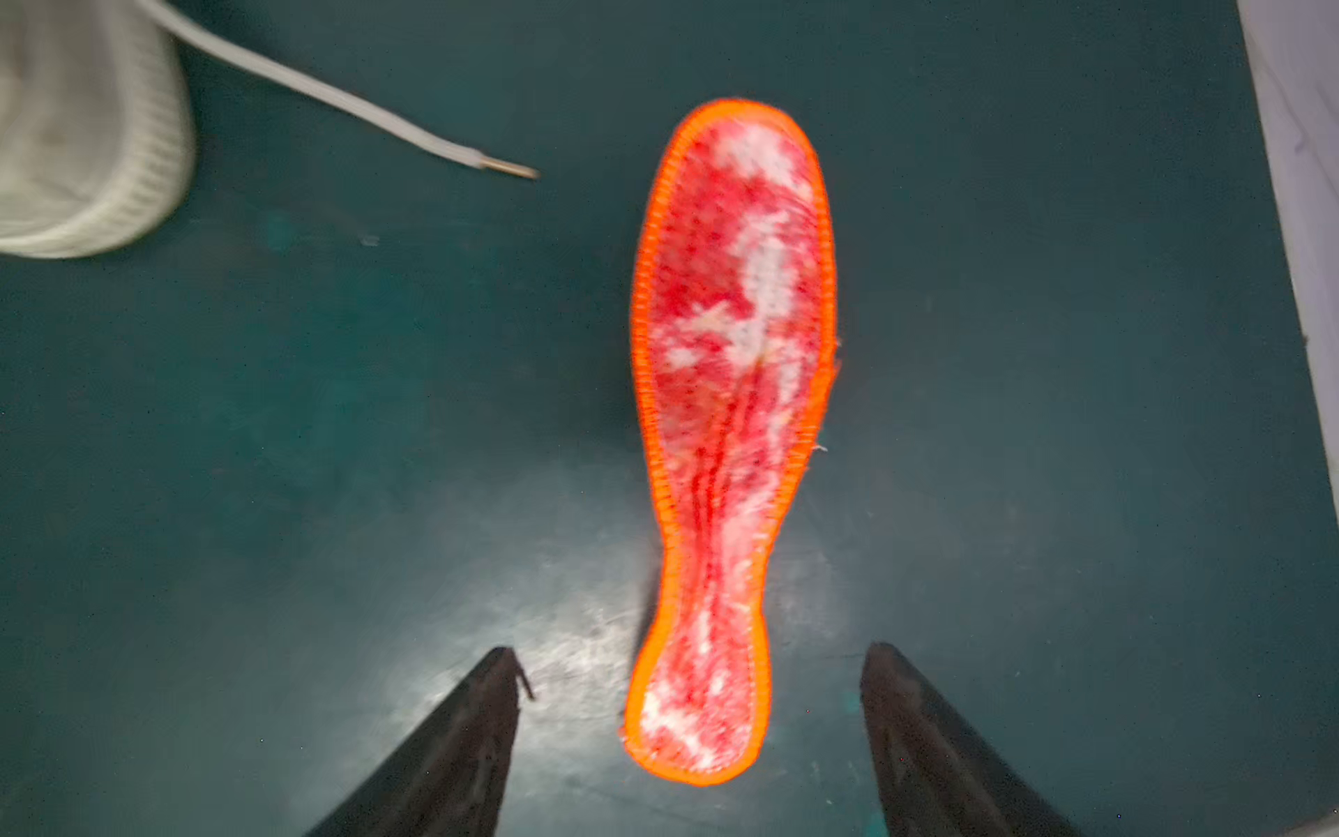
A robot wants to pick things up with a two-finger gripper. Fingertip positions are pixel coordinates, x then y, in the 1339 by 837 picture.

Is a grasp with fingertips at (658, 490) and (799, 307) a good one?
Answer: No

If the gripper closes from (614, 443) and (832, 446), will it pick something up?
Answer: Yes

